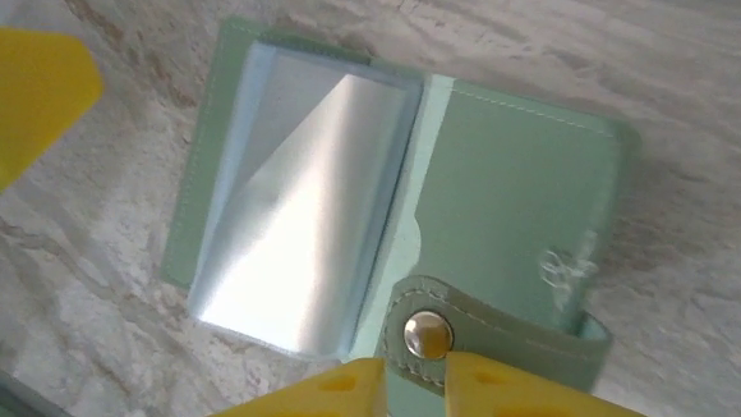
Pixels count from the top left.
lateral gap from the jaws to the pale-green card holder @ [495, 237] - Right by 25 mm.
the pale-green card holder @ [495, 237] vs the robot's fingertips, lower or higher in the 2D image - Higher.
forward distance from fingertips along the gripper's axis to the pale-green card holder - 61 mm.
